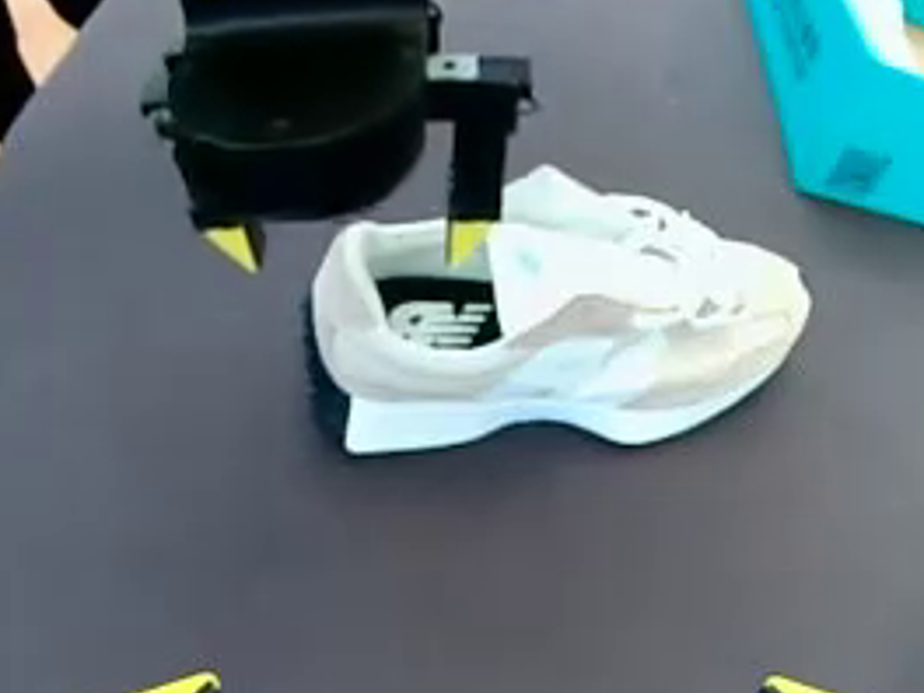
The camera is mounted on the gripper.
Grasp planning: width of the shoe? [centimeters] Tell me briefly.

The shoe is approximately 13.0 cm in width.

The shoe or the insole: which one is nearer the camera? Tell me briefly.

For the shoe versus the insole, closer to the camera is the shoe.

